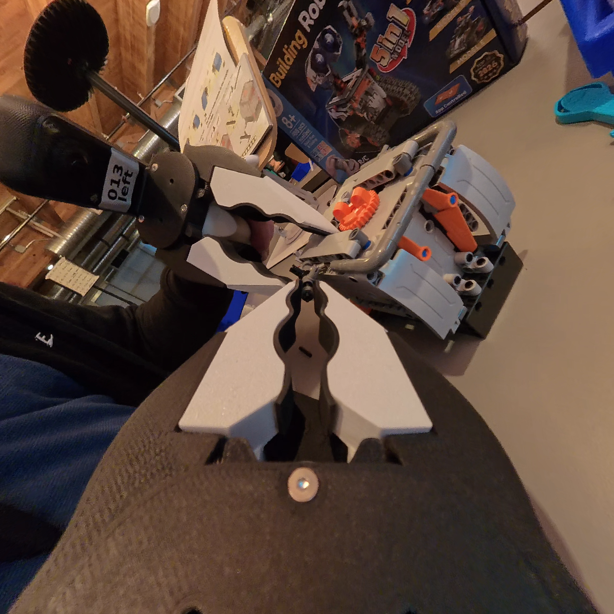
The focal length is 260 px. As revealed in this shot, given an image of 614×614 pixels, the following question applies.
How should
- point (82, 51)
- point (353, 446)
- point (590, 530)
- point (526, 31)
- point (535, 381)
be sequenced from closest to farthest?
point (353, 446), point (590, 530), point (535, 381), point (526, 31), point (82, 51)

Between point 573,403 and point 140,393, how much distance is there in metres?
0.395

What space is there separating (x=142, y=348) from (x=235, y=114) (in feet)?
1.371

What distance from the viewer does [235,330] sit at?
0.312ft

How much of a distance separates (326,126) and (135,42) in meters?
5.161

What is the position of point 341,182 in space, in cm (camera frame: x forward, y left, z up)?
(54.3, -7.3, 26.3)

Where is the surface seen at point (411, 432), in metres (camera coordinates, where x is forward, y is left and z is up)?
(0.063, -0.026, -0.031)

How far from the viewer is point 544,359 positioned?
0.439 ft

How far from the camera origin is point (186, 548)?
42mm

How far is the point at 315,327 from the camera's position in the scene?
327 mm

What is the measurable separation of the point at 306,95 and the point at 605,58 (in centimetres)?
35.6

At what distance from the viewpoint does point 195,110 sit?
0.545 metres

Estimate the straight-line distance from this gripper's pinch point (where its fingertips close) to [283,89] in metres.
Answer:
0.421

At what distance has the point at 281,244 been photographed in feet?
2.205

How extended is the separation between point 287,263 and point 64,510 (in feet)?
1.522

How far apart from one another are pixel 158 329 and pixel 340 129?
430 mm

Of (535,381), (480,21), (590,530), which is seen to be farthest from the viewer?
(480,21)

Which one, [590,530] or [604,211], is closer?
[590,530]

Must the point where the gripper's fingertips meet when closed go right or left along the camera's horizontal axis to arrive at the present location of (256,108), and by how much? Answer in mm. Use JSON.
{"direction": "left", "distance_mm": 80}

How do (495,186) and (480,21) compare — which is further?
(480,21)

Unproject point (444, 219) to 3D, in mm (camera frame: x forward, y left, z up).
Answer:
(138, -74, 47)

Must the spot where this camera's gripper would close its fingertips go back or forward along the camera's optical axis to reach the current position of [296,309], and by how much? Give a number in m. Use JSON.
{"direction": "back", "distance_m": 0.030}

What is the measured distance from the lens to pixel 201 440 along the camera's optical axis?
60 mm

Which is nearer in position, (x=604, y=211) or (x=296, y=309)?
(x=296, y=309)

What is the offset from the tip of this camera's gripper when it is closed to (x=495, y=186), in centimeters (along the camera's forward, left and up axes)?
(-1.7, -9.9, 4.9)

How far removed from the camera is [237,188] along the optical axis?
0.179 meters

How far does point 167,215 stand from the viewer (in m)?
0.196
